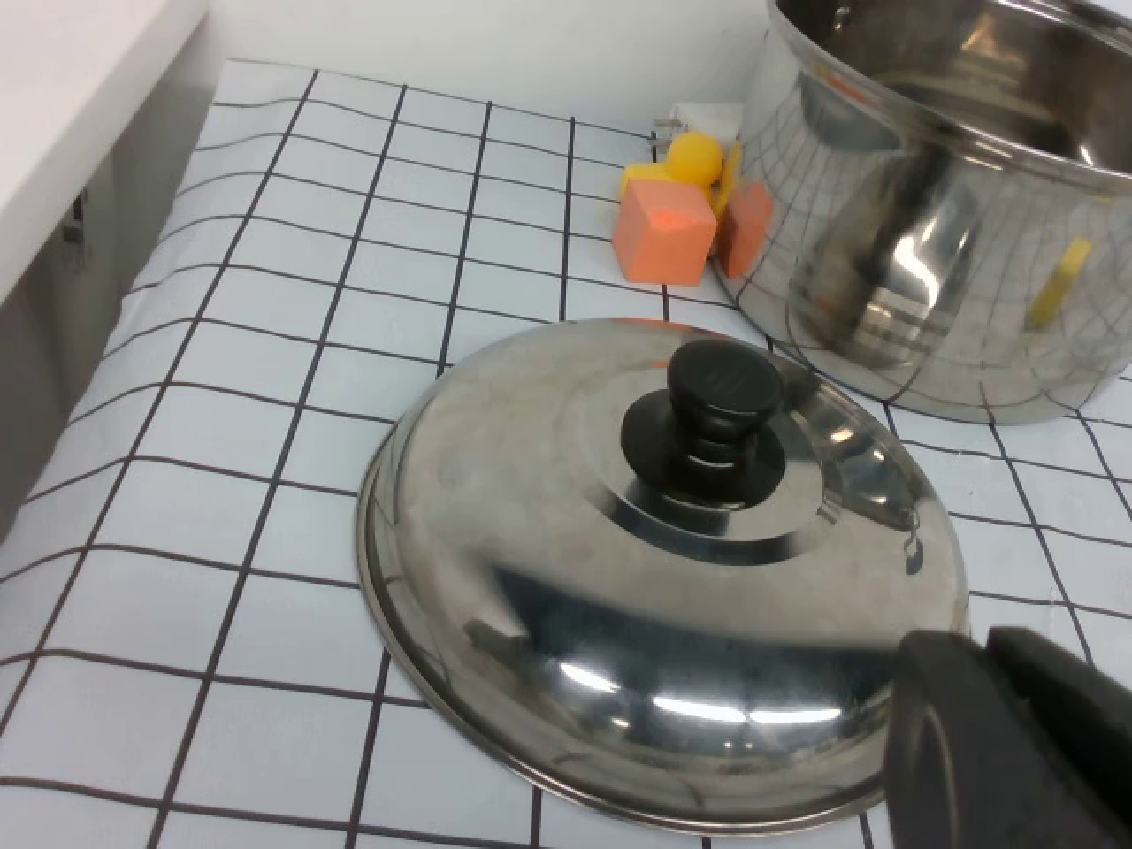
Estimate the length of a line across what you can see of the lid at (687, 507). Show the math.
Real span: about 15.2 cm
Endpoints: (546, 788), (765, 354)
Apparent span = sqrt((765 - 546)^2 + (788 - 354)^2) = 486 px
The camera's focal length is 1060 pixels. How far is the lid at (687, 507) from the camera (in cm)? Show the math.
Depth = focal length * real span / apparent span = 1060 * 15.2 / 486 = 33.2 cm
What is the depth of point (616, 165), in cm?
61.4
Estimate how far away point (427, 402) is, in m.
0.393
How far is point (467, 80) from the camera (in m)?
0.650
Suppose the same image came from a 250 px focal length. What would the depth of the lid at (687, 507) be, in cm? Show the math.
Depth = focal length * real span / apparent span = 250 * 15.2 / 486 = 7.8 cm
